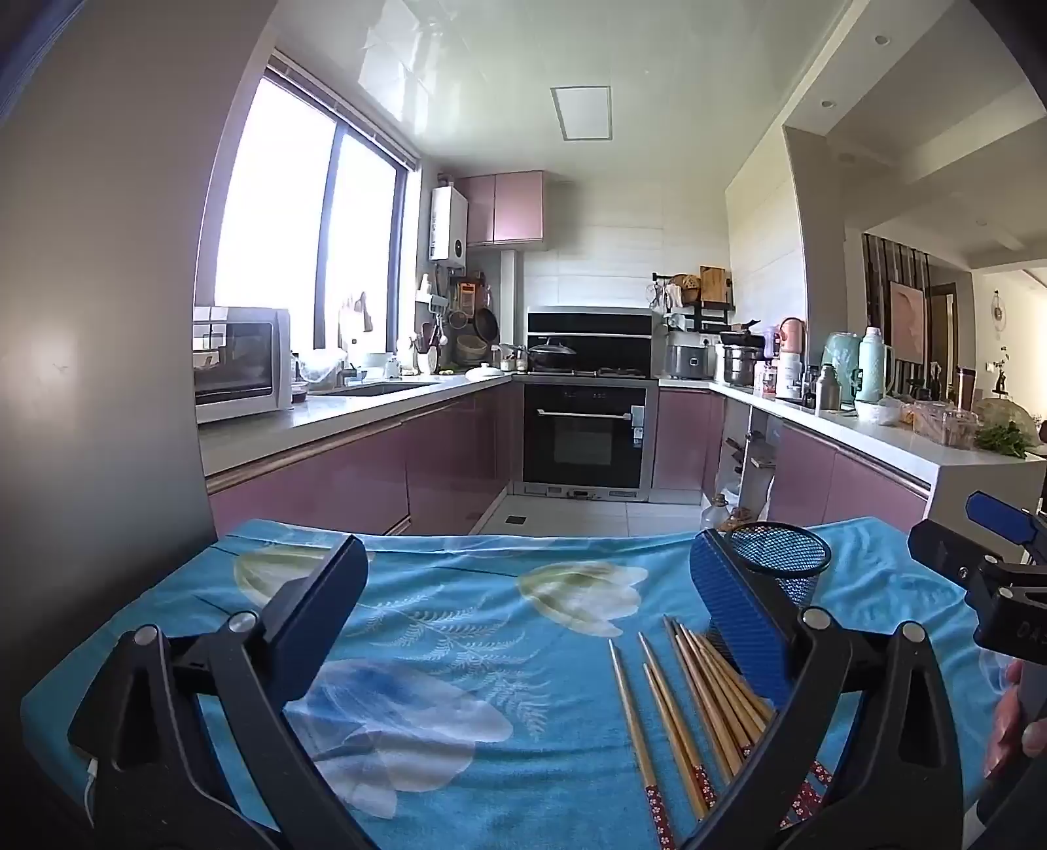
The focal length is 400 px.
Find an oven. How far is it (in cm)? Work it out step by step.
Position in the image: (587, 429)
Edges: (523, 433), (653, 441)
Span in pixels = sqrt((653 - 523)^2 + (441 - 433)^2) = 130 px
True span: about 81.8 cm
Distance from the camera = focal length * true span / span in pixels = 400 * 81.8 / 130 = 251.7 cm
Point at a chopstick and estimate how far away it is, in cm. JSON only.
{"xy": [641, 754], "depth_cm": 17.4}
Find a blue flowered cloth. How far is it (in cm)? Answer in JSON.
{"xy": [459, 715], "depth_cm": 21.0}
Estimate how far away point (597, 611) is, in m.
0.334
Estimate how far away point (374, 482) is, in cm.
103.1
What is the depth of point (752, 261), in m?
2.174
